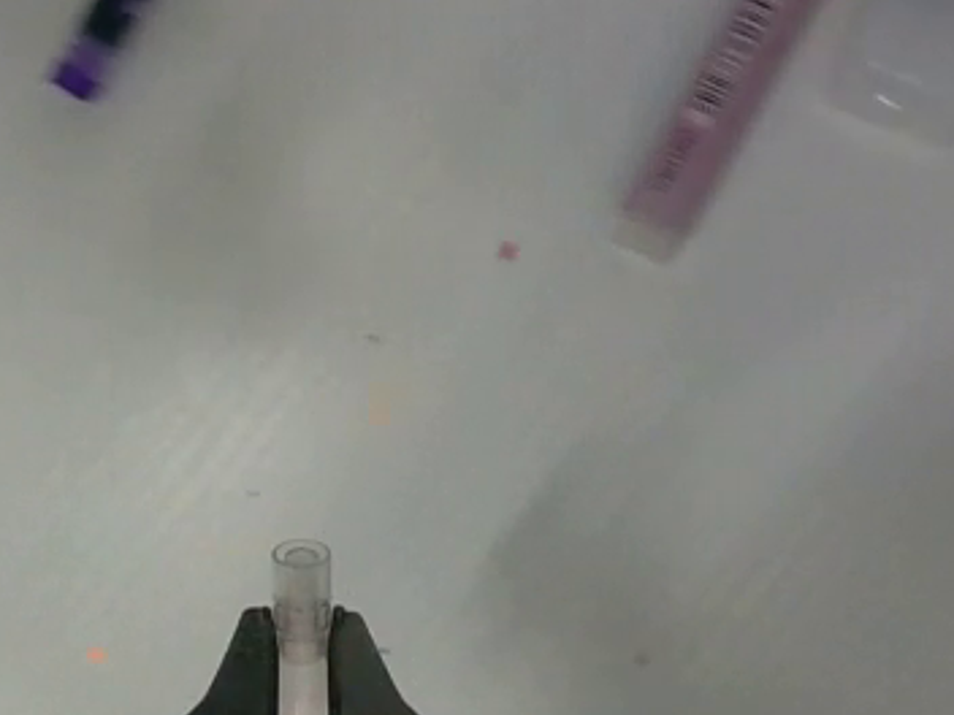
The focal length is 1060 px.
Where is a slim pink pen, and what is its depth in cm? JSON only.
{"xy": [665, 185], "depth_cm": 18.3}
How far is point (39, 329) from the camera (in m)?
0.230
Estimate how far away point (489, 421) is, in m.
0.206
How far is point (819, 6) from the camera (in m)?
0.178
